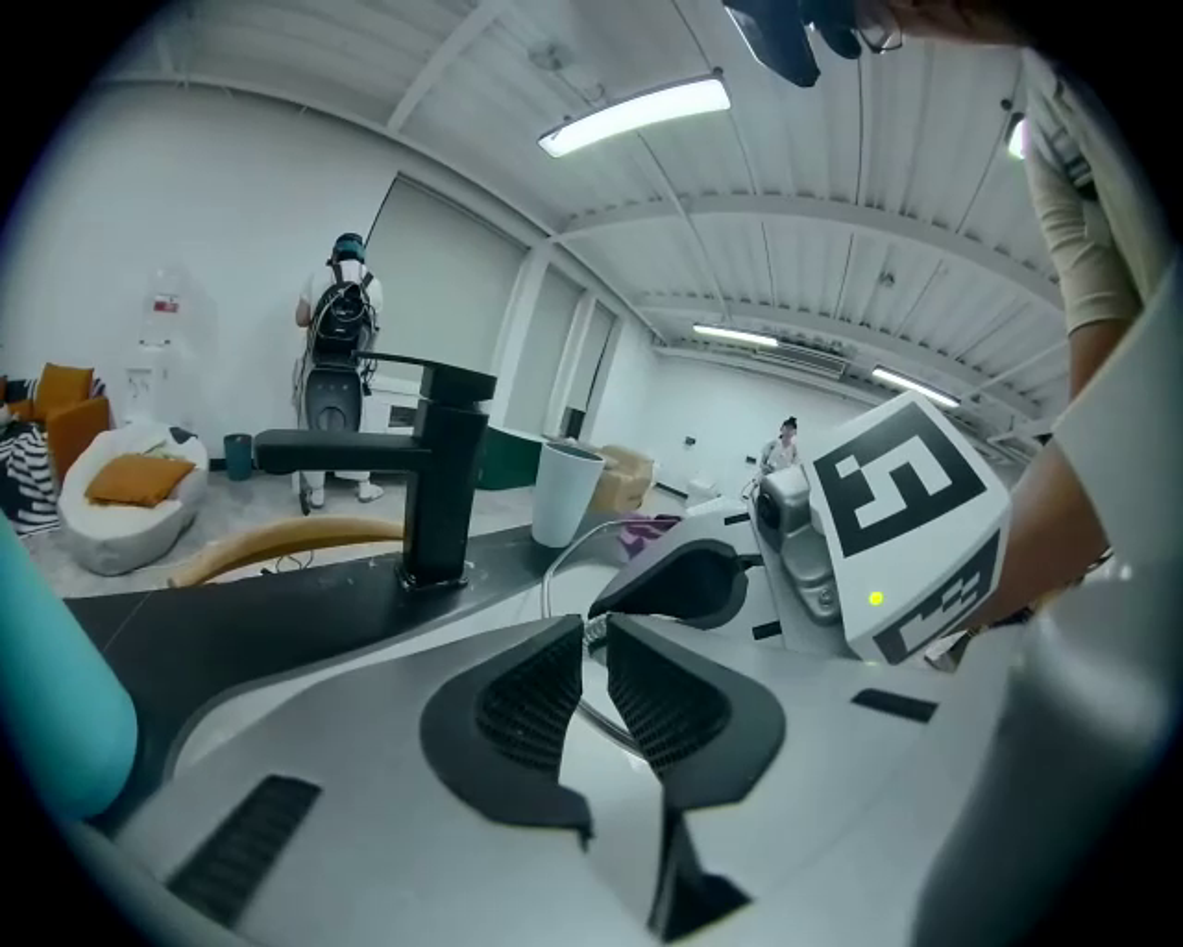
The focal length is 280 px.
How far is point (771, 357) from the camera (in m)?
3.65
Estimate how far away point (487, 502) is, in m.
2.32
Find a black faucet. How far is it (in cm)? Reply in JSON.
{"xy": [440, 455], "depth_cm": 18.0}
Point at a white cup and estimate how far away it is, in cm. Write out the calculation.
Pixel: (568, 472)
Endpoints: (535, 488), (586, 504)
Span in pixels = √((586 − 535)² + (504 − 488)²) = 53 px
Physical span ≈ 6.4 cm
Distance from the camera = focal length × physical span ÷ span in pixels = 280 × 6.4 ÷ 53 = 33.8 cm
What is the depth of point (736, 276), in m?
2.56
